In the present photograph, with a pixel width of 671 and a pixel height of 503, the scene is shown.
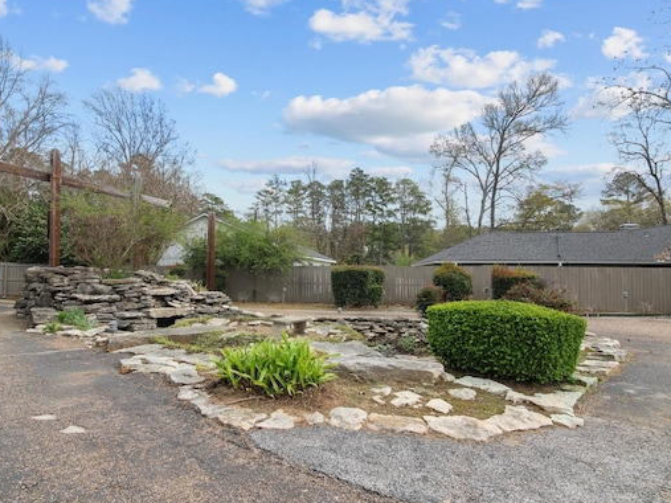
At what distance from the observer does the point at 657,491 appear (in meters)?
2.73

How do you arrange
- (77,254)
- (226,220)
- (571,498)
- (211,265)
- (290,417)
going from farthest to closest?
(226,220), (211,265), (77,254), (290,417), (571,498)

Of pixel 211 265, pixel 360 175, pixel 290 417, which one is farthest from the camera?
pixel 360 175

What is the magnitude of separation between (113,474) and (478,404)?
2.92 meters

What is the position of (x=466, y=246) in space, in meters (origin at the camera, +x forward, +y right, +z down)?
(23.78, 6.16, -0.22)

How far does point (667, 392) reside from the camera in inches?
205

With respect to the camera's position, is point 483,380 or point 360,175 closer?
point 483,380

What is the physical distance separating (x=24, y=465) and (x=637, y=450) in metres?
3.77

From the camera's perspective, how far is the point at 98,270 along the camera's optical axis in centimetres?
1026

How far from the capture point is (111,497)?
231cm

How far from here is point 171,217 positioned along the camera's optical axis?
13241 mm

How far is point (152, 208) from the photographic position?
493 inches

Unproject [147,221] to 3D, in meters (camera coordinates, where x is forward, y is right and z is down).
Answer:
(12.08, -4.72, -0.75)

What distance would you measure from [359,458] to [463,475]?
58cm

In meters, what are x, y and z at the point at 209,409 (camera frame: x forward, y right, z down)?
(3.63, -0.94, 1.18)

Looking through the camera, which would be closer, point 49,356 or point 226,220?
point 49,356

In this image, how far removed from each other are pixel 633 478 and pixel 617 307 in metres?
16.4

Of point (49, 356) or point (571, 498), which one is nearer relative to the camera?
point (571, 498)

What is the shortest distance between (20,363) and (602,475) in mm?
5594

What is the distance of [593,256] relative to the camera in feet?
70.3

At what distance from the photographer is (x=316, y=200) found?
3688 centimetres

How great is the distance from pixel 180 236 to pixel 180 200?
428 centimetres

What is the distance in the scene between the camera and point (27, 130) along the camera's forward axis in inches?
785
